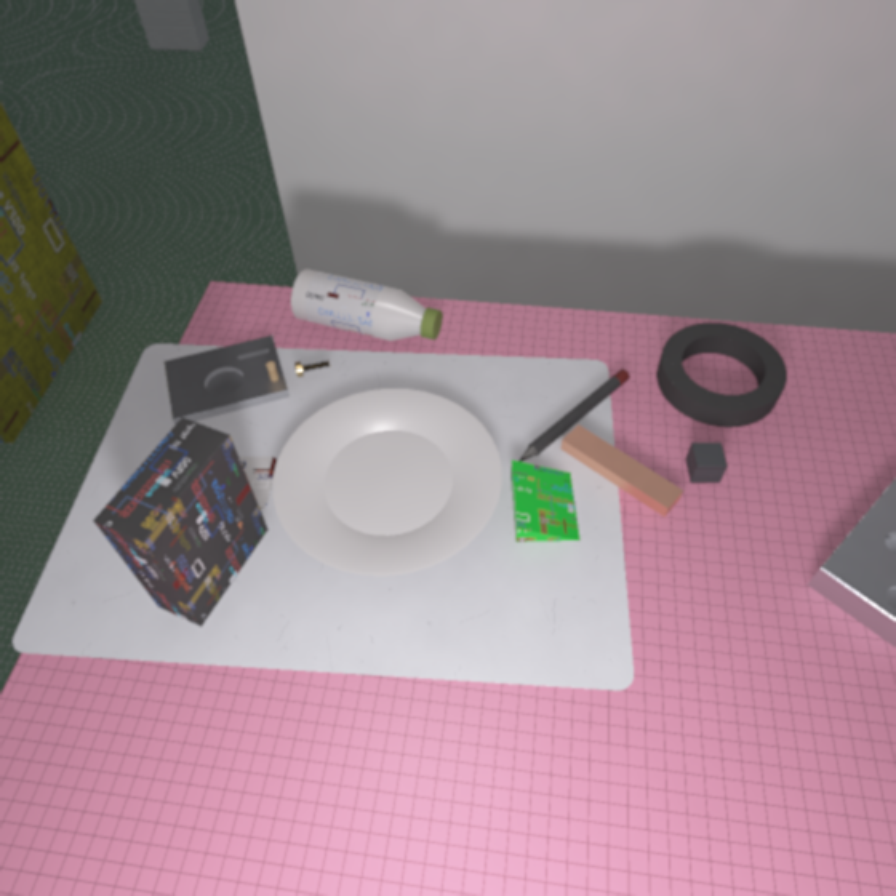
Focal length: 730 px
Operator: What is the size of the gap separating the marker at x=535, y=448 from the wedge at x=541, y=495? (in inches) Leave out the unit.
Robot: 0.3
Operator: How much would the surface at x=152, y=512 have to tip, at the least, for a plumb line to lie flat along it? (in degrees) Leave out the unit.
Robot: 89
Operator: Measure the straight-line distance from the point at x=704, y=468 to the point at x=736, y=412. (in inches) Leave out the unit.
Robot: 2.9
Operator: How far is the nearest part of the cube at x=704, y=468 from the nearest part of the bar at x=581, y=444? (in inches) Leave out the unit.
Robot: 0.8
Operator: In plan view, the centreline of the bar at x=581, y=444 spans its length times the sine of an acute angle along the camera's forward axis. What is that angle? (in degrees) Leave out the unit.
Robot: 43
